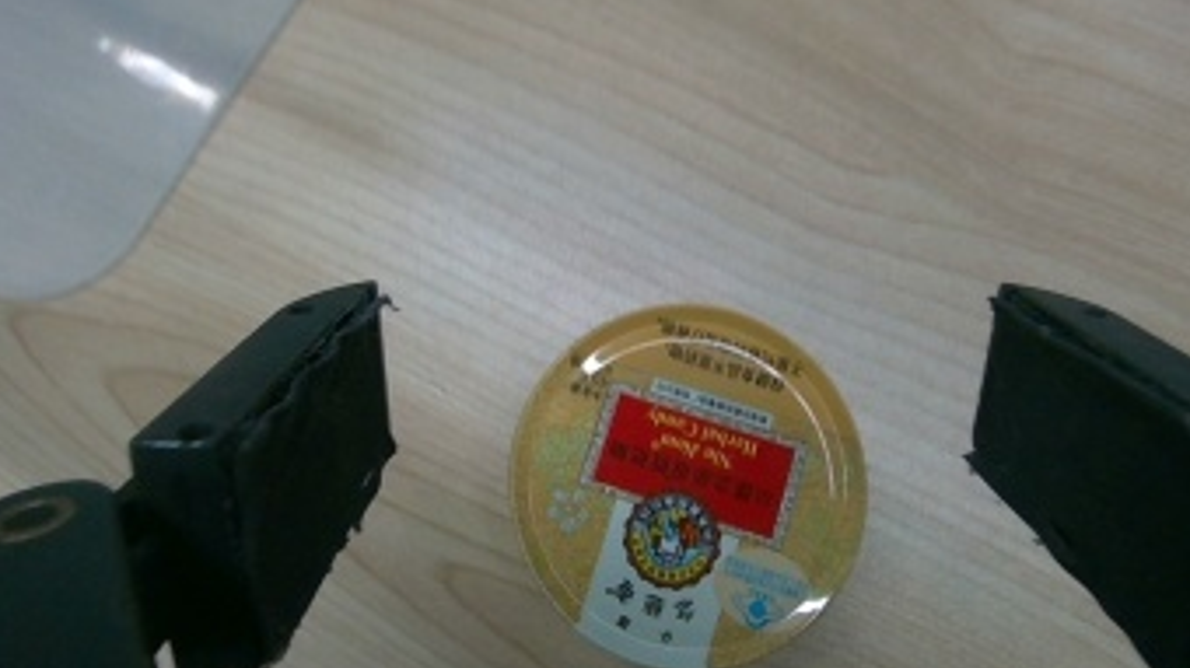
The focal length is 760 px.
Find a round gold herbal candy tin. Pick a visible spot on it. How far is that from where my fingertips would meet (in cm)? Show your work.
Where the fingertips would meet: pixel (674, 316), depth ≈ 11.2 cm
Round gold herbal candy tin: pixel (691, 487), depth ≈ 13.9 cm
Forward = object depth - fingertip depth = 13.9 - 11.2 = 2.7 cm
Right of the fingertips ≈ 0.5 cm
Down from the fingertips ≈ 3.3 cm
Straight-line distance = √(forward² + right² + down²) = √(2.7² + 0.5² + 3.3²) = 4.3 cm
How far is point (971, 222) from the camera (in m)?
0.18
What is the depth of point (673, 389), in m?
0.14
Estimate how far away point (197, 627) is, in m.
0.07
